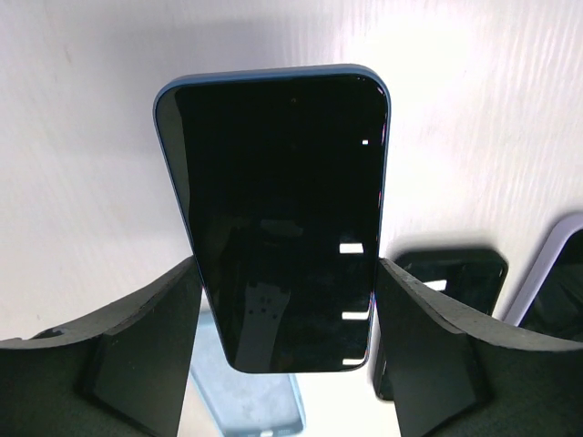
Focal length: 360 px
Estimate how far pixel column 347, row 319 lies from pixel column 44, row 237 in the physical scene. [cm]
Around 18.1 centimetres

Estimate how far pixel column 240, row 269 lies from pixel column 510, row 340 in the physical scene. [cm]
Around 9.7 centimetres

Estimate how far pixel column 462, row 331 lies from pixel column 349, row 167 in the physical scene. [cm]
Around 5.9 centimetres

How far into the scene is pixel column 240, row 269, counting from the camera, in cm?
Around 14.0 centimetres

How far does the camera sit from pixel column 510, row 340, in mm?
Around 65 millimetres

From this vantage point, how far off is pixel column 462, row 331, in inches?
Around 2.9 inches

